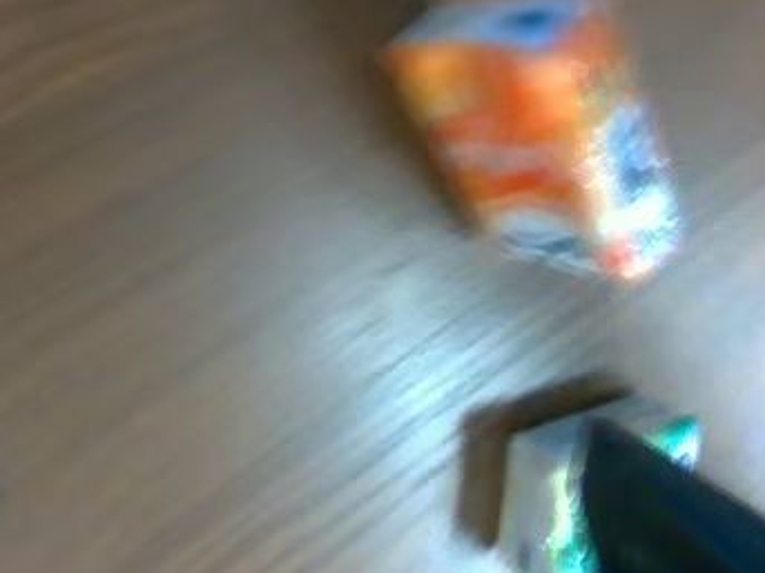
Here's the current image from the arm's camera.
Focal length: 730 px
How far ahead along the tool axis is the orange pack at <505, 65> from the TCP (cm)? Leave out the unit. 9
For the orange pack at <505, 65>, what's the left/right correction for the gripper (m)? 0.05 to the right
